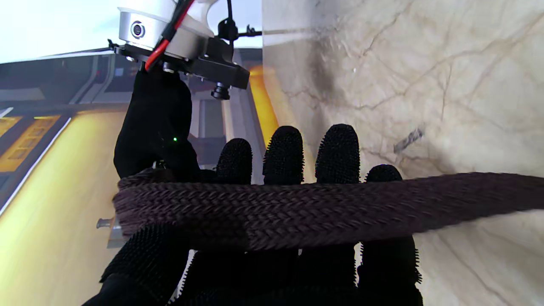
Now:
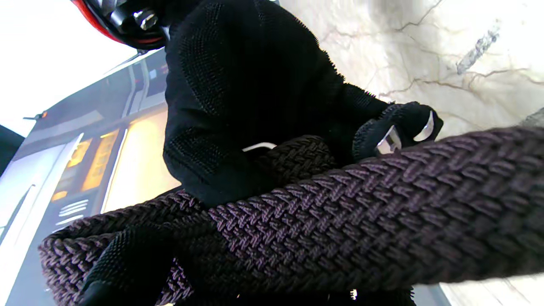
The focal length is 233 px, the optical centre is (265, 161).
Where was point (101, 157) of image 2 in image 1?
[28, 140]
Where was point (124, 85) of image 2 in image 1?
[82, 72]
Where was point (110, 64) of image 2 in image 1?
[74, 47]
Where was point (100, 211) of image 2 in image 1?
[5, 200]
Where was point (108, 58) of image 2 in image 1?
[74, 40]
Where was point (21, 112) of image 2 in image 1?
out of view
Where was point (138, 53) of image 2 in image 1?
[110, 48]
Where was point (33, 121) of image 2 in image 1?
out of view
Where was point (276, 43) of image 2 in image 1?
moved
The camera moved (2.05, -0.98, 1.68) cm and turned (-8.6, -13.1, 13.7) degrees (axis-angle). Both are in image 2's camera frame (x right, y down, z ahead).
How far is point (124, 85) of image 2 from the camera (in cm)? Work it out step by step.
In image 1: (82, 72)
Lens distortion: small
Without the rotation = (82, 72) rotated by (8.6, 13.1, -13.7) degrees = (132, 83)
Disparity in x = 132 - 124 = 8 px, too small to triangulate
Estimated depth: about 97.7 cm
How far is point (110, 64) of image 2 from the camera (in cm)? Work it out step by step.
In image 1: (74, 47)
Lens distortion: small
Without the rotation = (74, 47) rotated by (8.6, 13.1, -13.7) degrees = (119, 62)
Disparity in x = 119 - 110 = 9 px, too small to triangulate
Estimated depth: about 101.7 cm
